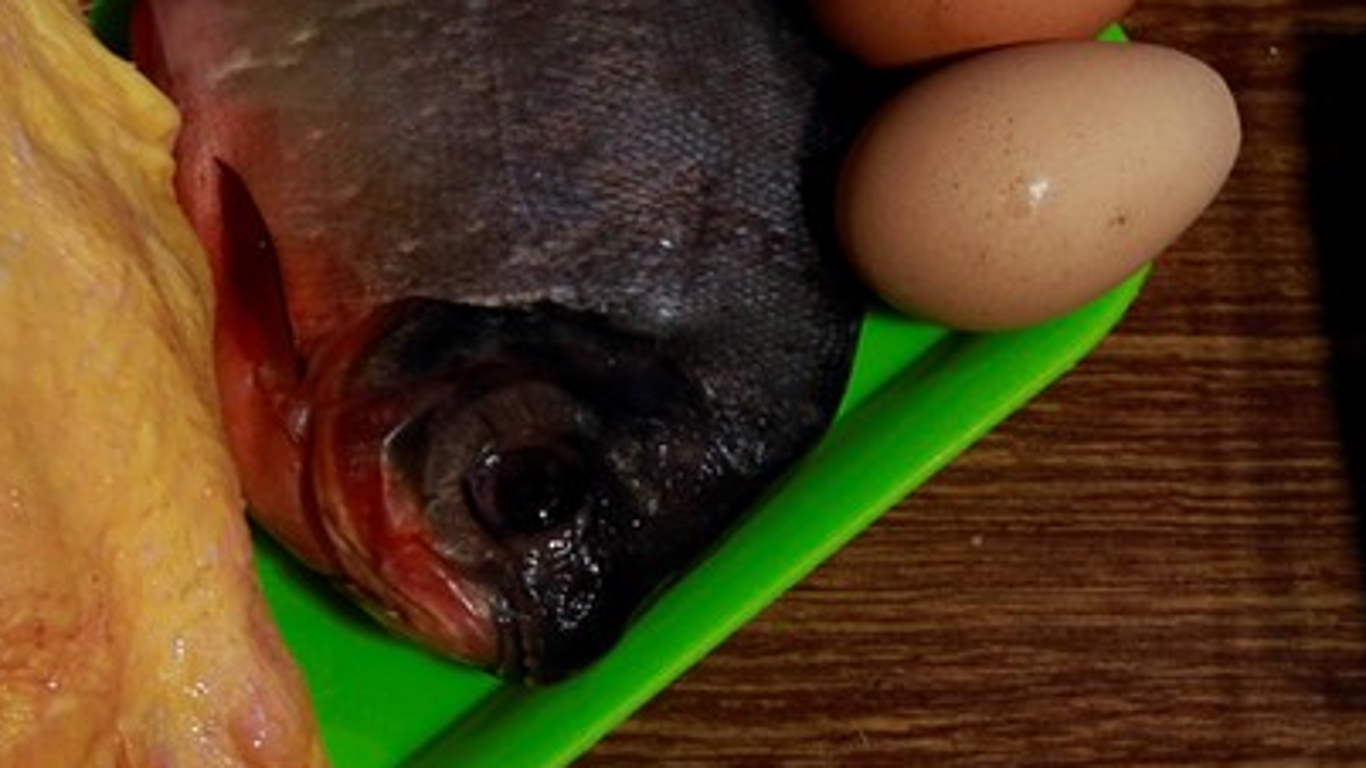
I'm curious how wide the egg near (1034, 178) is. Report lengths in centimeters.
3.7 cm.
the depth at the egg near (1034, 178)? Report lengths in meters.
0.505 m.
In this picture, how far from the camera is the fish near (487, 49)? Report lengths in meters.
0.534 m.
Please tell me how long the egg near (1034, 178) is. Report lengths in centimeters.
5.7 cm.
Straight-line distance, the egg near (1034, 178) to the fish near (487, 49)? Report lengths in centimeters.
8.3 cm.
